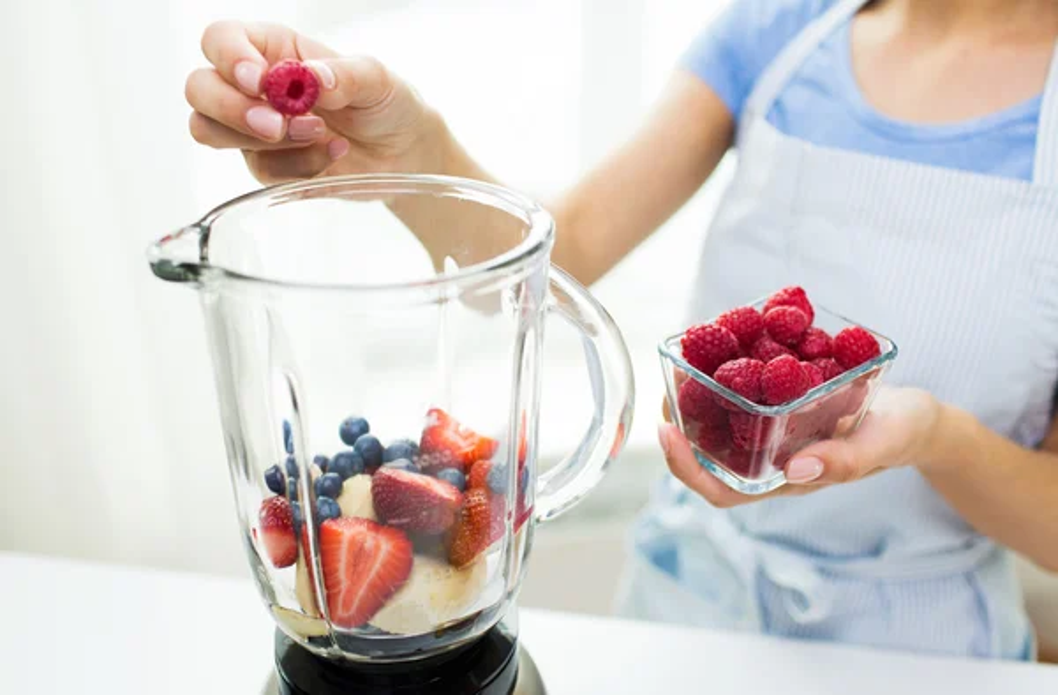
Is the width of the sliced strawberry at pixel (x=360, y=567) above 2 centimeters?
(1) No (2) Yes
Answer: 2
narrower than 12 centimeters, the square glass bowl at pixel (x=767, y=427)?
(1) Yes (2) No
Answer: 1
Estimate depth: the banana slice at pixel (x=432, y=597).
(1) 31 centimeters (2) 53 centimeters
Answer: 2
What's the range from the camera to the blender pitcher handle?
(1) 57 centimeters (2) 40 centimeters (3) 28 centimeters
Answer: 1
